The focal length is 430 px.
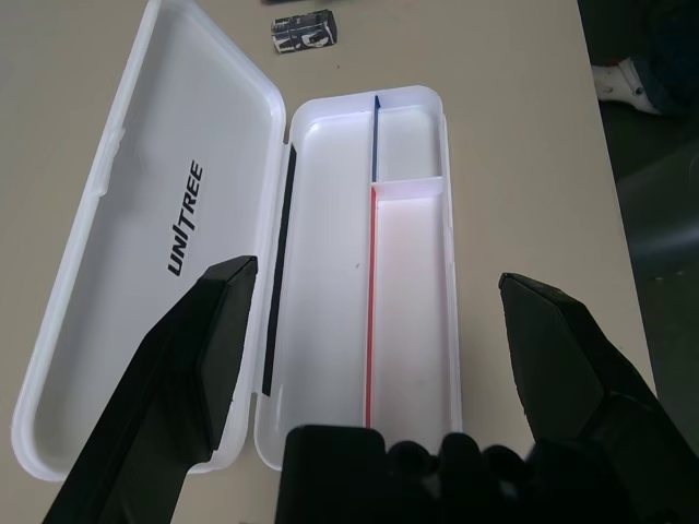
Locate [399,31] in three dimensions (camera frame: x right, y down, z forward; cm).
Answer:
(3.4, -15.1, 27.9)

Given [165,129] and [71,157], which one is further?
[71,157]

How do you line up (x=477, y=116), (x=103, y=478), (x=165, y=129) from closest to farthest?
(x=103, y=478), (x=165, y=129), (x=477, y=116)

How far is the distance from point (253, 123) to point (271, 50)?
0.335 ft

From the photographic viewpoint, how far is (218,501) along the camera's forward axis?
0.612 feet

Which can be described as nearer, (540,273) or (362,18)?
(540,273)

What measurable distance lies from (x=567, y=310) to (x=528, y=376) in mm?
20

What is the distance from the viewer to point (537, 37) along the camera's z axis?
0.809 ft

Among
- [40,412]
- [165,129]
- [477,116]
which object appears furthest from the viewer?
[477,116]

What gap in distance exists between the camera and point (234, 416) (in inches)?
7.29

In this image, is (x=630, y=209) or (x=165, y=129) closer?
(x=165, y=129)

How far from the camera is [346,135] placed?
0.247 m

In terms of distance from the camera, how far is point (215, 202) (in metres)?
0.202

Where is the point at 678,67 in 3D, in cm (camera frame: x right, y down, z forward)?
(72.0, -42.4, 92.7)

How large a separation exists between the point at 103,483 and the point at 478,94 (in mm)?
246

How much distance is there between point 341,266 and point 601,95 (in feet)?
3.630

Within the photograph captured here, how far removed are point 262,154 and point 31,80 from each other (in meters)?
0.275

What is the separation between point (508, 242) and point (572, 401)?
0.422 ft

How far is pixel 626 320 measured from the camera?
177mm

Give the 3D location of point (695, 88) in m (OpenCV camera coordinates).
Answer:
(0.736, -0.367, 0.903)

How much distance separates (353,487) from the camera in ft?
0.191

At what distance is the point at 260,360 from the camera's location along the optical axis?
201mm

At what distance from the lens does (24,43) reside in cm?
39.4
